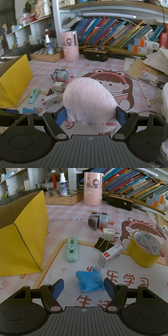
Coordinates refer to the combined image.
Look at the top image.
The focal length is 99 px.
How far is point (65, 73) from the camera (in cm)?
35.2
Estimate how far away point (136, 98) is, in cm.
27.3
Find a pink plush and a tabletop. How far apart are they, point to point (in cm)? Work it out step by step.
Pink plush: at (88, 100), depth ≈ 12.1 cm
Tabletop: at (94, 65), depth ≈ 45.6 cm
Difference in the image plane ≈ 11.1 cm
Depth difference = 45.6 - 12.1 = 33.5 cm
Distance = √(difference in the image plane² + depth difference²) = √(11.1² + 33.5²) = 35.3 cm
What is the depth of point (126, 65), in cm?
42.8
